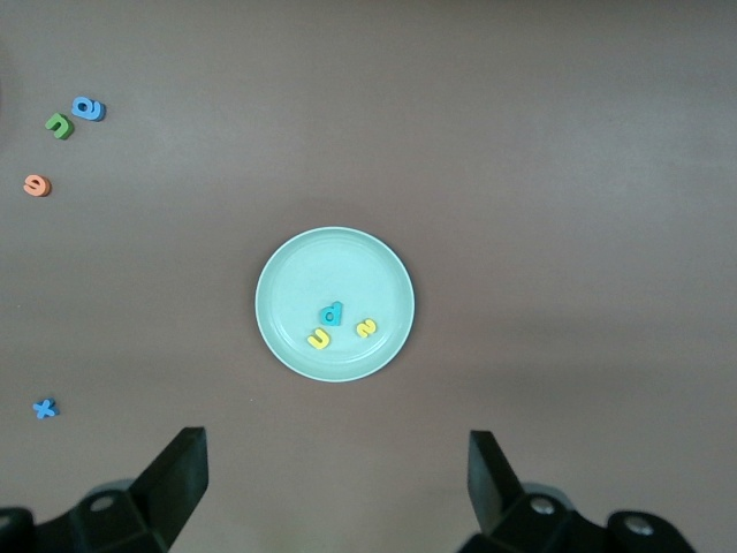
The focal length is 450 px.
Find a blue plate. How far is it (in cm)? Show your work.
Pixel: (334, 281)
Opposite edges: (256, 304), (413, 304)
Span in the image = 413 - 256 = 157 px
Real span ≈ 19.7 cm
Distance from the camera = focal length · real span / span in the image = 450 · 19.7 / 157 = 56.5 cm
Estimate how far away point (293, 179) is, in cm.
55.6
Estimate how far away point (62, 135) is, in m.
0.538
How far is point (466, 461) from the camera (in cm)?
61.4
